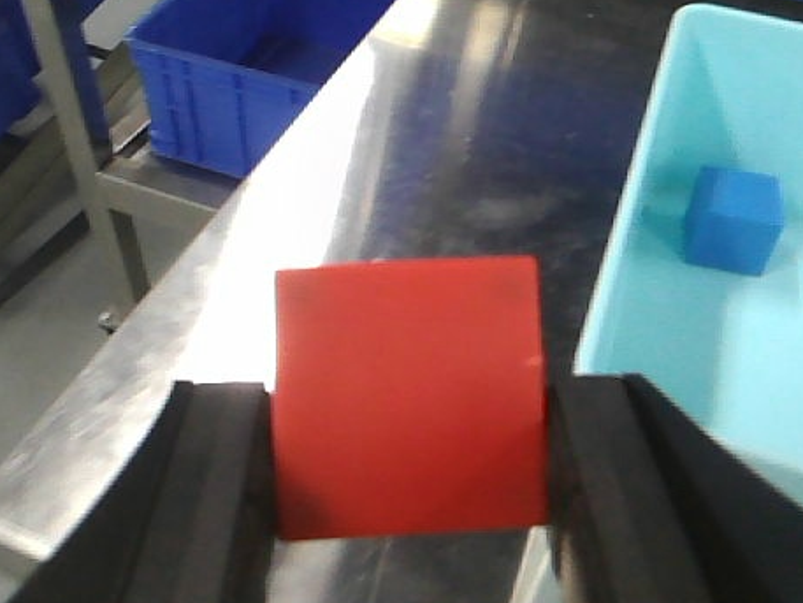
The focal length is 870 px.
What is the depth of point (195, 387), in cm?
11.2
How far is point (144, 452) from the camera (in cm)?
9.9
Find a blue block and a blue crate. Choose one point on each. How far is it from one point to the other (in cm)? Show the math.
Blue block: pixel (733, 218), depth ≈ 39.0 cm
Blue crate: pixel (246, 39), depth ≈ 119.8 cm
Gap in the image plane ≈ 42.9 cm
Depth gap = 119.8 − 39.0 = 80.8 cm
Total distance = √(gap in the image plane² + depth gap²) = √(42.9² + 80.8²) = 91.5 cm
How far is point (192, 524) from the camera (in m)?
0.087
